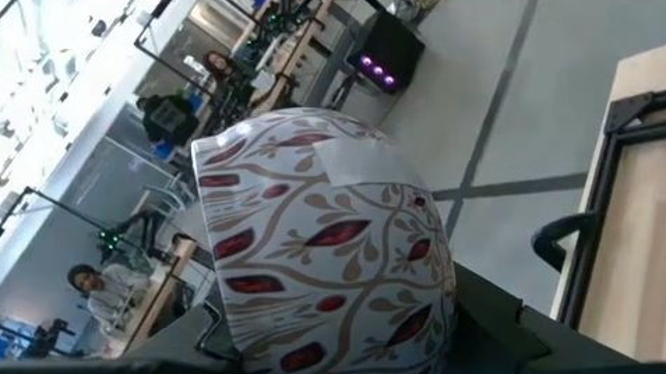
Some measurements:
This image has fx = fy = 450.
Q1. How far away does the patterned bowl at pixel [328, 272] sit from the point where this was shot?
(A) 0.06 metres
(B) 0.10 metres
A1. (A)

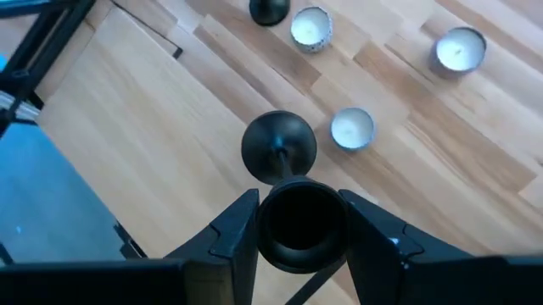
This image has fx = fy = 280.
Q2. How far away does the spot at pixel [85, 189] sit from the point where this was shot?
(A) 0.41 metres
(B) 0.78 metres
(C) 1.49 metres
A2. (C)

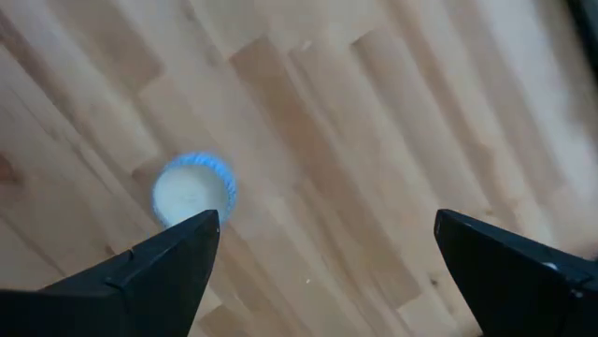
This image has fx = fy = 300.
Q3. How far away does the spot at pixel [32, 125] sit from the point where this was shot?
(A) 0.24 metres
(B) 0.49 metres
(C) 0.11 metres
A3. (A)

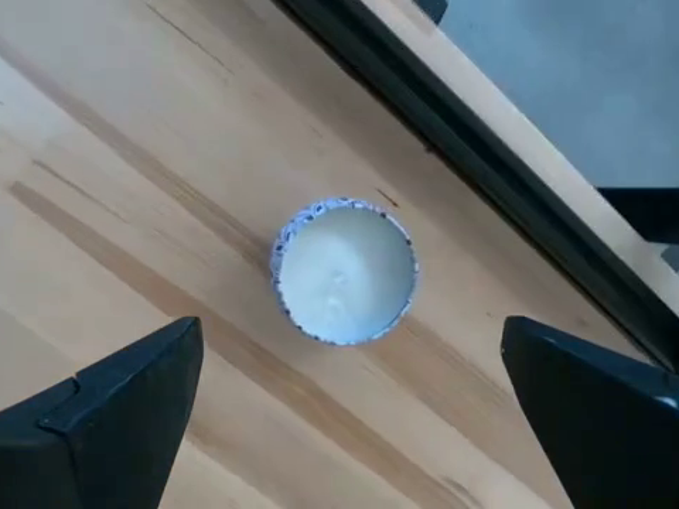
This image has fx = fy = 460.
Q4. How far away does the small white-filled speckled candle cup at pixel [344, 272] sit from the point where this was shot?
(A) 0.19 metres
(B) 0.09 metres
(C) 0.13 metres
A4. (A)

